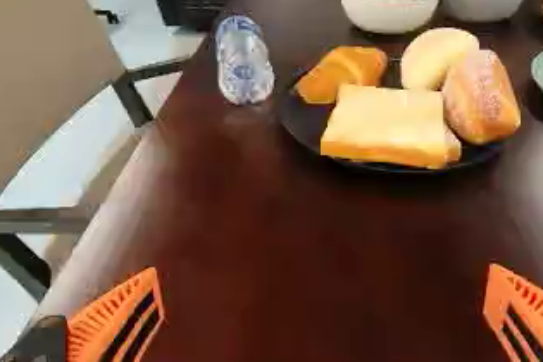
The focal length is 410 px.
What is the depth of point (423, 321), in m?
0.27
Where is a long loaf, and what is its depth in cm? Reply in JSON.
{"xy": [481, 100], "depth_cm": 38.5}
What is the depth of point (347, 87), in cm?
43.8
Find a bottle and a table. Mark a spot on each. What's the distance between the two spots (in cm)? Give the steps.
Bottle: at (245, 61), depth ≈ 47.7 cm
Table: at (290, 223), depth ≈ 33.6 cm
Offset in the image plane ≈ 18.5 cm
Depth offset = 47.7 − 33.6 = 14.1 cm
Distance = √(offset in the image plane² + depth offset²) = √(18.5² + 14.1²) = 23.3 cm
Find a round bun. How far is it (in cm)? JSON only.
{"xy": [438, 57], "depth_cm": 47.0}
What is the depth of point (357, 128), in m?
0.38
